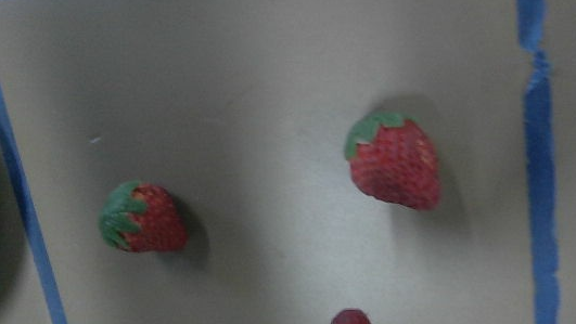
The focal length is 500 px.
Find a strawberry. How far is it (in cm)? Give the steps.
Location: (389, 153)
Edges: (348, 160), (437, 160)
Apparent size = 437 - 348 = 89 px
True size: about 3.1 cm
Distance from the camera = focal length * true size / apparent size = 500 * 3.1 / 89 = 17.4 cm
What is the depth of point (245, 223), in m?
0.22
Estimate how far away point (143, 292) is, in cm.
24.6
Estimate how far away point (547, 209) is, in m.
0.19
